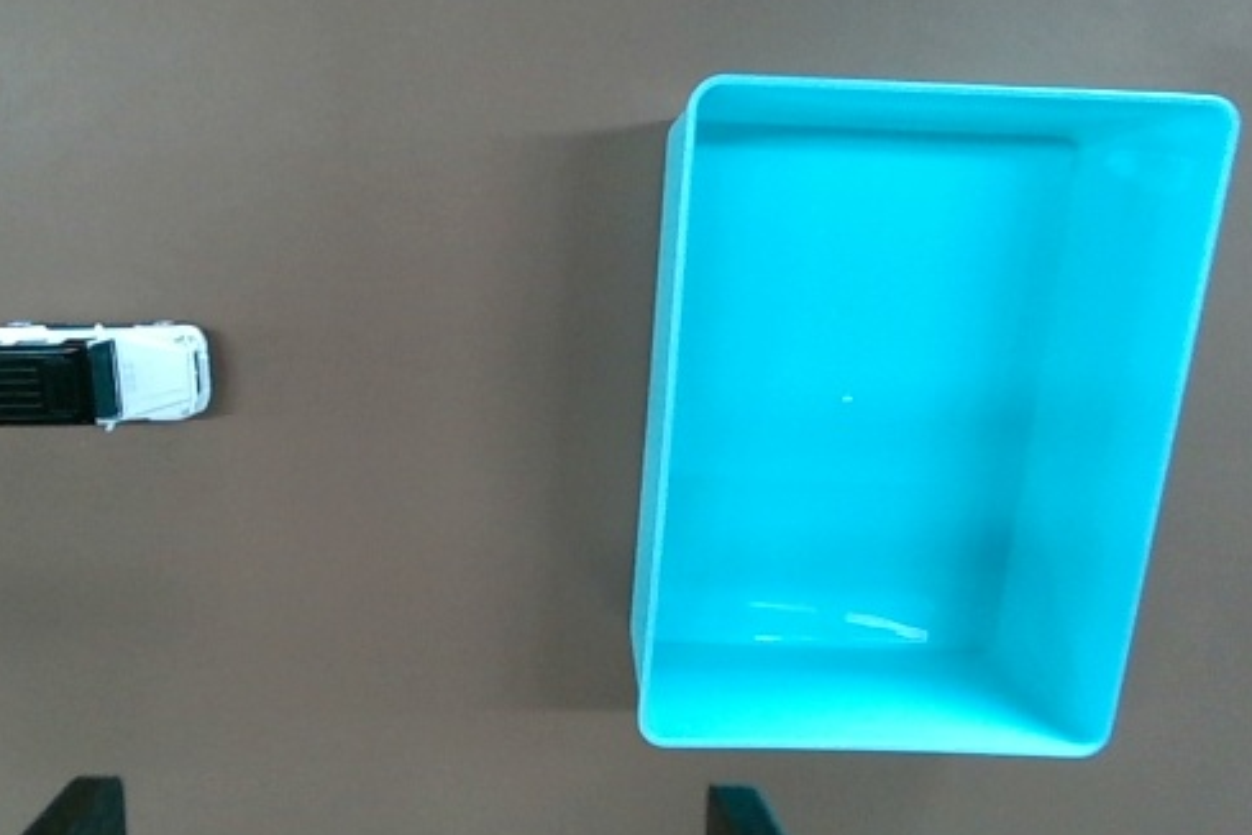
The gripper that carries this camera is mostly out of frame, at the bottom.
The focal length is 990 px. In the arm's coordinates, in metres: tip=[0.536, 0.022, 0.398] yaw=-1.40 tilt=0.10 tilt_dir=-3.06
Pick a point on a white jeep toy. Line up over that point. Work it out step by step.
White jeep toy: pixel (19, 372)
Spot straight below the gripper: (469, 394)
Offset right in the image: about -0.223 m
Offset up in the image: about 0.023 m
Image right, in the arm's axes = (cos(yaw), sin(yaw)) = (cos(-1.40), sin(-1.40)) = (0.170, -0.985)
Image up, in the arm's axes = (-sin(yaw), cos(yaw)) = (0.985, 0.170)
Move = offset right * image right + offset up * image up = -0.223 * (0.170, -0.985) + 0.023 * (0.985, 0.170) = (-0.015, 0.224) m
New position = tip + move = (0.536, 0.022) + (-0.015, 0.224) = (0.521, 0.246) m
Distance to move = sqrt((-0.015)^2 + 0.224^2) = 0.225 m
Lined up already (within 0.02 m)? 0.225 >= 0.02, so no
